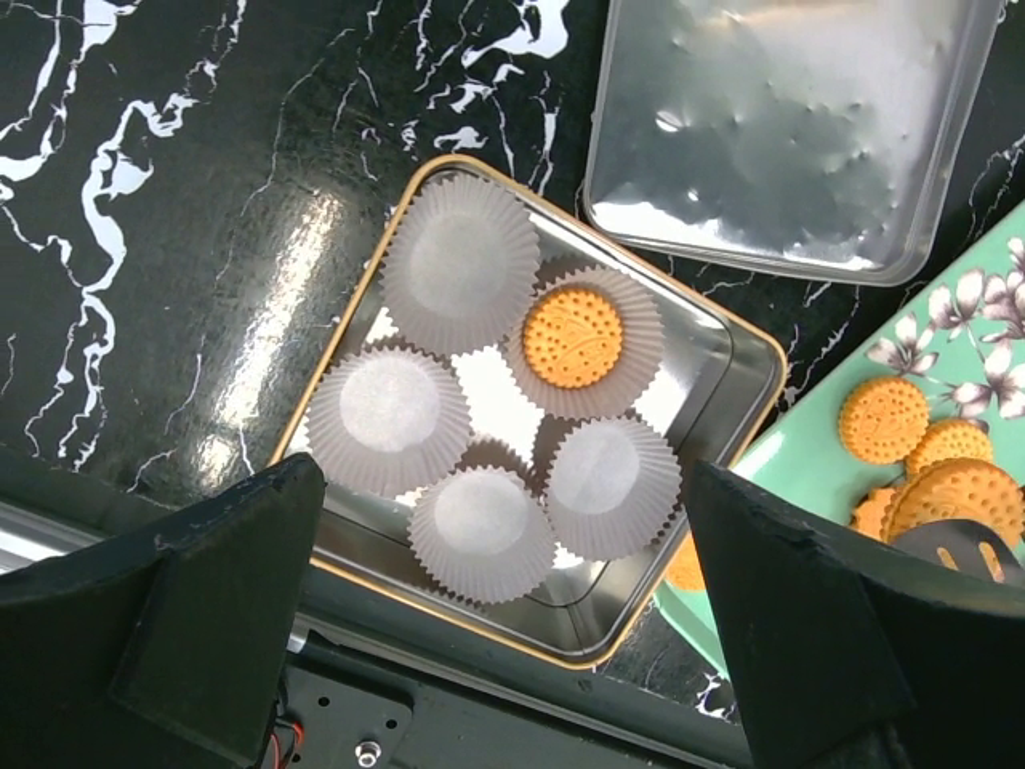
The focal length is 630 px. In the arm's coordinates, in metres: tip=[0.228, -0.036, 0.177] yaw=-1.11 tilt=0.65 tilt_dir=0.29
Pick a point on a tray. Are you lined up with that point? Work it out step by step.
Tray: at (716, 385)
Spot straight below the gripper: (466, 352)
Offset right in the picture ≈ 0.131 m
Offset up in the picture ≈ -0.017 m
Picture right, in the arm's axes = (cos(yaw), sin(yaw)) = (cos(-1.11), sin(-1.11)) = (0.445, -0.896)
Picture up, in the arm's axes = (-sin(yaw), cos(yaw)) = (0.896, 0.445)
Move = offset right × picture right + offset up × picture up = 0.131 × (0.445, -0.896) + (-0.017) × (0.896, 0.445) = (0.043, -0.125) m
New position = tip + move = (0.228, -0.036) + (0.043, -0.125) = (0.271, -0.161) m
Length of the move = √(0.043² + (-0.125)²) = 0.132 m
Lined up (within 0.02 m)? 0.132 ≥ 0.02, so no
